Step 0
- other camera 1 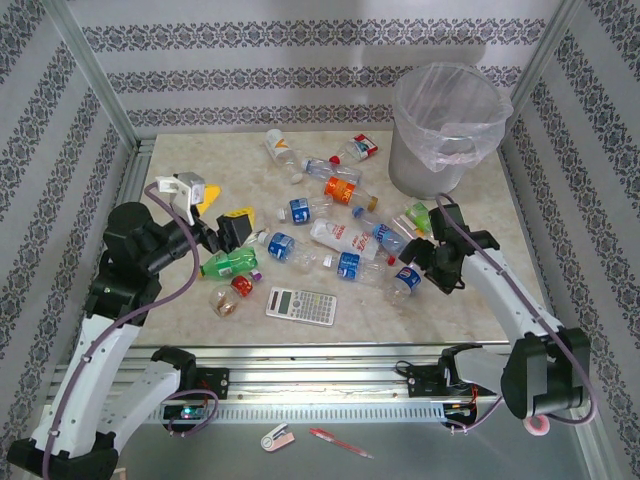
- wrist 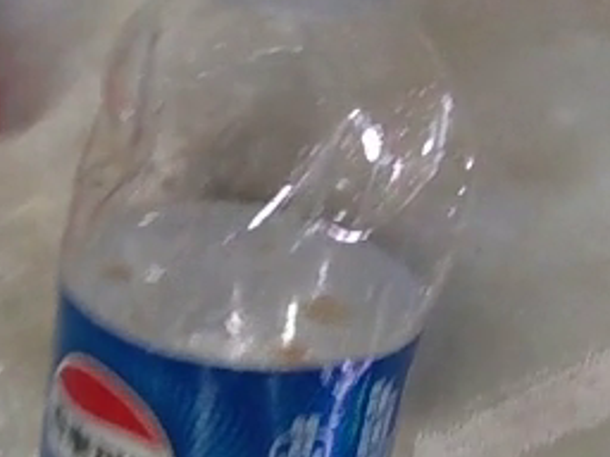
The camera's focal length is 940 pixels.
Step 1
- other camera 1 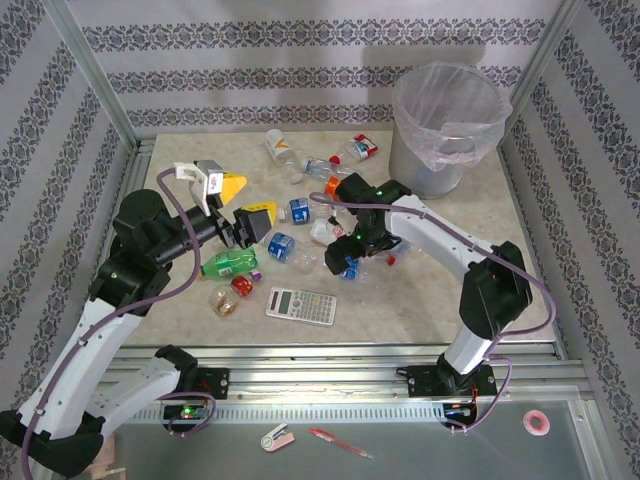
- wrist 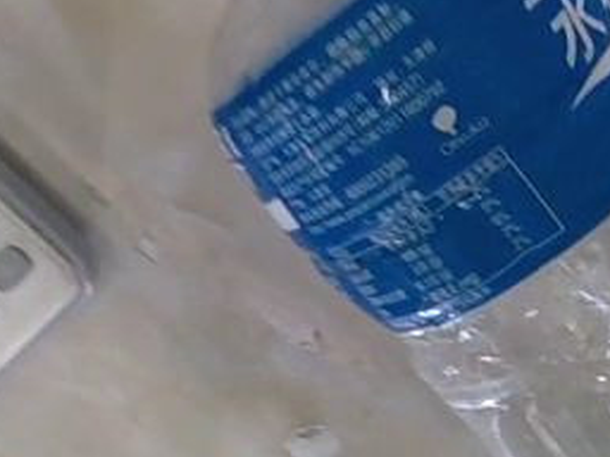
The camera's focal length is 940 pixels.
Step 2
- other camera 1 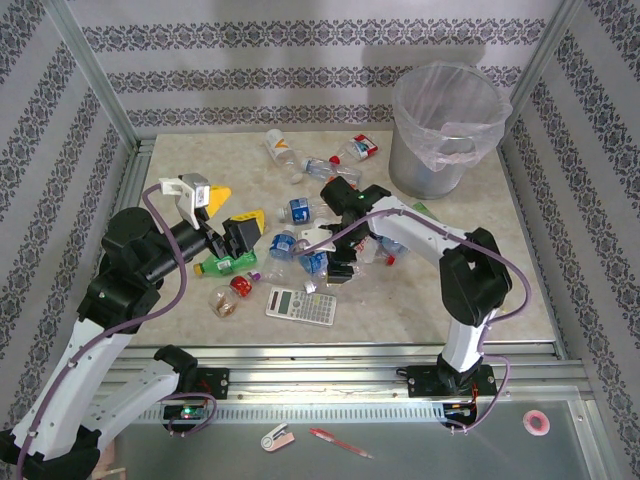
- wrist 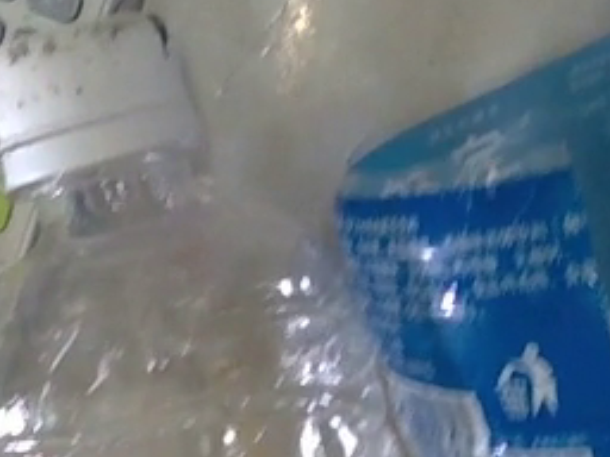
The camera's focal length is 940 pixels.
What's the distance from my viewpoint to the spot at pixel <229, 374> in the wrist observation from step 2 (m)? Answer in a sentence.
I'd estimate 0.181 m.

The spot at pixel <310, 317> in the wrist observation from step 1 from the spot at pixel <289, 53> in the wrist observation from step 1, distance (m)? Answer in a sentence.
It comes to 0.094 m.

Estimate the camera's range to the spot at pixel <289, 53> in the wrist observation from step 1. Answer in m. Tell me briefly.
About 0.129 m.

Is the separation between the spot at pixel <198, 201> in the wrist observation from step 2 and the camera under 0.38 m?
Yes.

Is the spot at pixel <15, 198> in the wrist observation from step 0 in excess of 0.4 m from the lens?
No.

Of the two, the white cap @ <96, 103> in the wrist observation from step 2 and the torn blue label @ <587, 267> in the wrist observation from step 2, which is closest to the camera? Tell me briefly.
The torn blue label, I think.

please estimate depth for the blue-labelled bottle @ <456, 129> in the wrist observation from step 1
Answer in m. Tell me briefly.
Approximately 0.127 m.

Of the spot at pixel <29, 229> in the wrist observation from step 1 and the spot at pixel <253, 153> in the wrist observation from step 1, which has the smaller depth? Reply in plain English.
The spot at pixel <253, 153> in the wrist observation from step 1, by the look of it.

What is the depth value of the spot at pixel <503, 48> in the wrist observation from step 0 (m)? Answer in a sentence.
The spot at pixel <503, 48> in the wrist observation from step 0 sits about 0.156 m away.

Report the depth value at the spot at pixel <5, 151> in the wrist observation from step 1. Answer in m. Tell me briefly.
Estimated at 0.205 m.

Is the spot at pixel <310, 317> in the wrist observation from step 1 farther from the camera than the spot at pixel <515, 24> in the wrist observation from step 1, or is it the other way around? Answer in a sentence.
It's the spot at pixel <310, 317> in the wrist observation from step 1.

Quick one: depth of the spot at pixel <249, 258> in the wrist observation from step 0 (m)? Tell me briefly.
Roughly 0.116 m.

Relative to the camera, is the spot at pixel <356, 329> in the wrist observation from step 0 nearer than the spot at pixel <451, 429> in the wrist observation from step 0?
Yes.

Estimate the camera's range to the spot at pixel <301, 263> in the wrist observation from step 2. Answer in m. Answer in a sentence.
It's about 0.180 m away.

